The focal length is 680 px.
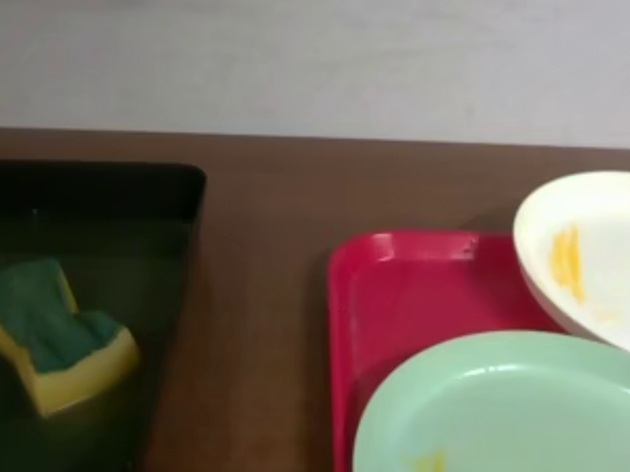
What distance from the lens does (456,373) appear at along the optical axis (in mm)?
345

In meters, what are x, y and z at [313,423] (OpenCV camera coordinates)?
(0.000, 0.091, 0.329)

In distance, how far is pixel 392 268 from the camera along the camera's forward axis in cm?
44.1

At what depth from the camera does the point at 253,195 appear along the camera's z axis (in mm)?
524

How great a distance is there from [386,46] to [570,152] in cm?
19.5

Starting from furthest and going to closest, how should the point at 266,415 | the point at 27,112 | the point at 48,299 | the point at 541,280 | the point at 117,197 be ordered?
the point at 27,112 > the point at 117,197 > the point at 541,280 > the point at 48,299 > the point at 266,415

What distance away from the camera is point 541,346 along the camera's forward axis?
35.4cm

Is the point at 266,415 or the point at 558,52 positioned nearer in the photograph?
the point at 266,415

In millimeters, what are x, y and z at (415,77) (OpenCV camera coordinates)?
(89, -141, 596)

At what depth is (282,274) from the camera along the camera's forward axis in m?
0.434

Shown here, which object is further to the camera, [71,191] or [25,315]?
[71,191]

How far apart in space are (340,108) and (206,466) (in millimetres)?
385

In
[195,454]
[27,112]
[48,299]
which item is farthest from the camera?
[27,112]

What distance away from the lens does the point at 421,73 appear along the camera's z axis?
0.594 metres

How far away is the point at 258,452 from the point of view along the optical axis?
313mm

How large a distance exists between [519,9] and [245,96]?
0.248 meters

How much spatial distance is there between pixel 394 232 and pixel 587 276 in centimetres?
12.4

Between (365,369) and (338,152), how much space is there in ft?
0.915

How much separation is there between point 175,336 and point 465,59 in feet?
1.212

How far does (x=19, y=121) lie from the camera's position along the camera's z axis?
0.623 metres

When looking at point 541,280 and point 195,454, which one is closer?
point 195,454

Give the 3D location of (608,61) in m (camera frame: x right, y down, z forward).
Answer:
(0.258, -0.154, 0.587)

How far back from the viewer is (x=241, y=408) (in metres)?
0.335
